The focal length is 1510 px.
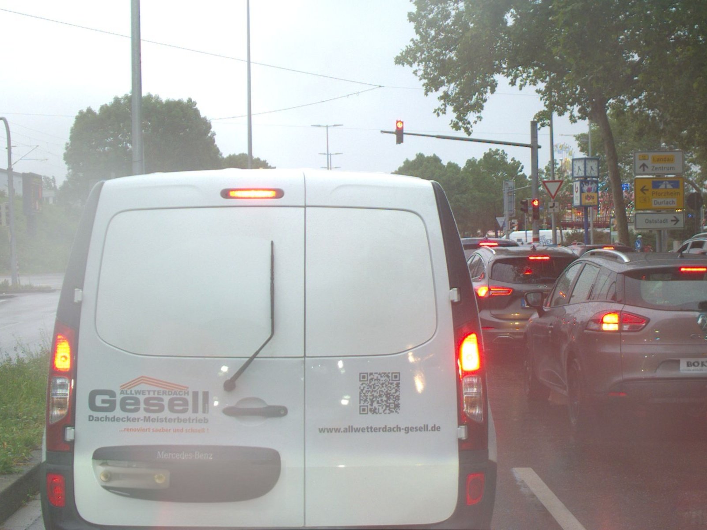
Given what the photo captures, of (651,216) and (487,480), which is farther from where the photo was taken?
(651,216)

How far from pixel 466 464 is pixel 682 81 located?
94.7ft

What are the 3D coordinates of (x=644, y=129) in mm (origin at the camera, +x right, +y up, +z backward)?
(8362, 3878, -43548)

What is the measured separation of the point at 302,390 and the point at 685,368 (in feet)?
21.2

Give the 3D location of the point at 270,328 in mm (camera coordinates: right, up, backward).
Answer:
(-299, -228, -5469)

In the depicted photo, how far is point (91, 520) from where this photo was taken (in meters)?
5.50

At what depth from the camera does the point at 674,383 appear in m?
11.4

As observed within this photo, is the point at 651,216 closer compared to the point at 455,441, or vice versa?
the point at 455,441

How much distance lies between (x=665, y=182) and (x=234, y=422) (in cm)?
3925

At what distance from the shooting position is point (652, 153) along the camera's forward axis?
4348 cm

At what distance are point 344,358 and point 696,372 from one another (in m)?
6.37

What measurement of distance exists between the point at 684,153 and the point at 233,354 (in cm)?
3940

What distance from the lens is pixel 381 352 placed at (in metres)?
5.48

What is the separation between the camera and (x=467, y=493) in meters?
5.45

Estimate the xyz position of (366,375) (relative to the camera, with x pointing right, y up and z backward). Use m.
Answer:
(0.05, -0.40, -5.49)

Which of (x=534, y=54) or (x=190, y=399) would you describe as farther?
(x=534, y=54)

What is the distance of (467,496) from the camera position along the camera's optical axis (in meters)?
5.51

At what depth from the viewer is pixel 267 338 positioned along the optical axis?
5.48m

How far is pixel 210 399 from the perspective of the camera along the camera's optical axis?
551 centimetres

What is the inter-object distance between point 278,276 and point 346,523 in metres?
0.92

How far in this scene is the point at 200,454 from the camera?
215 inches
